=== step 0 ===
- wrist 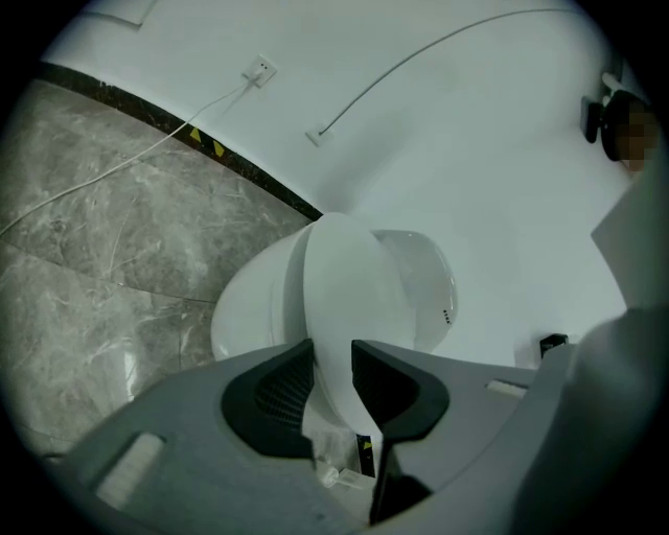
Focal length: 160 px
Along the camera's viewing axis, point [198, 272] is 39.8 centimetres out.
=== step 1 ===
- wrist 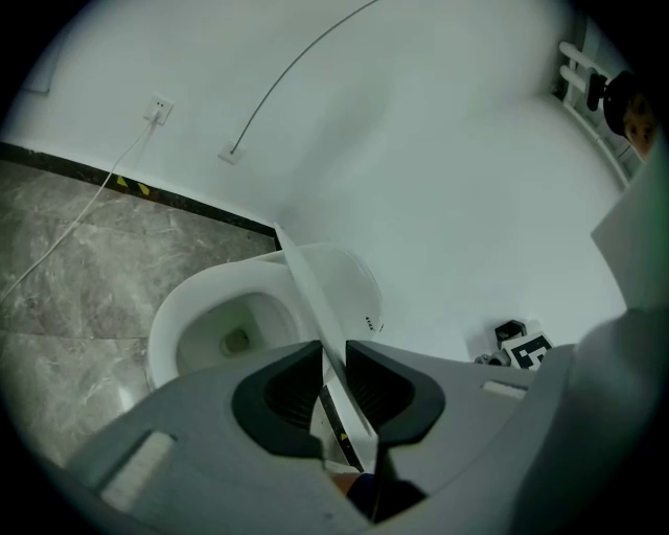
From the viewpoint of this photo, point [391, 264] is 76.0 centimetres away.
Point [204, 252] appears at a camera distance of 65.3 centimetres.
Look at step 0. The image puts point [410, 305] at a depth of 49.1 centimetres.
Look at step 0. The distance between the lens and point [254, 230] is 64.1 centimetres.
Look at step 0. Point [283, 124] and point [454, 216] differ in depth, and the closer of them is point [283, 124].
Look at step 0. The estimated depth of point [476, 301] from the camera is 59.9 centimetres.
